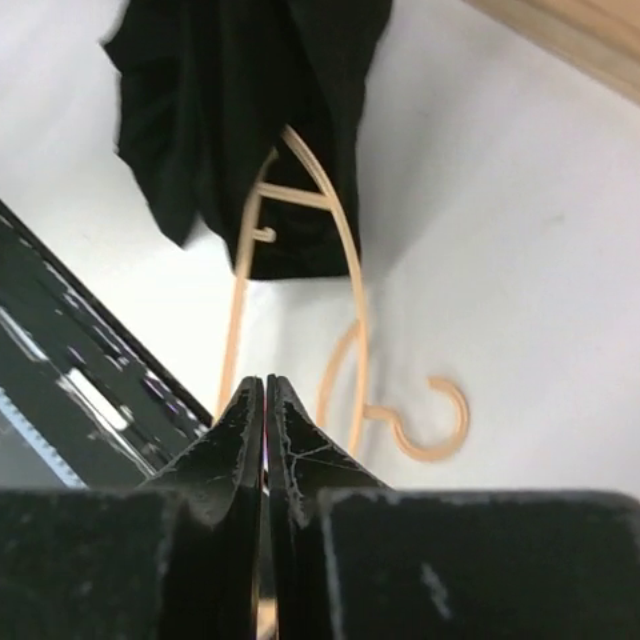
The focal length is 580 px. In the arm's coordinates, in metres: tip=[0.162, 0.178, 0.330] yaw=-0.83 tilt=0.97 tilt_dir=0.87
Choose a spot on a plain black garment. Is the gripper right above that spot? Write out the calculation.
Plain black garment: pixel (239, 67)
Going straight down, the gripper lands at: (344, 371)
Gap right in the image ≈ -0.053 m
Gap up in the image ≈ 0.189 m
Image right, in the arm's axes = (cos(yaw), sin(yaw)) = (cos(-0.83), sin(-0.83)) = (0.675, -0.738)
Image up, in the arm's axes = (-sin(yaw), cos(yaw)) = (0.738, 0.675)
Move = gap right × image right + gap up × image up = -0.053 × (0.675, -0.738) + 0.189 × (0.738, 0.675) = (0.104, 0.167) m
Goal = tip + move = (0.162, 0.178) + (0.104, 0.167) = (0.266, 0.345) m
Distance to move = √(0.104² + 0.167²) = 0.197 m
Lined up (within 0.02 m)? 0.197 ≥ 0.02, so no
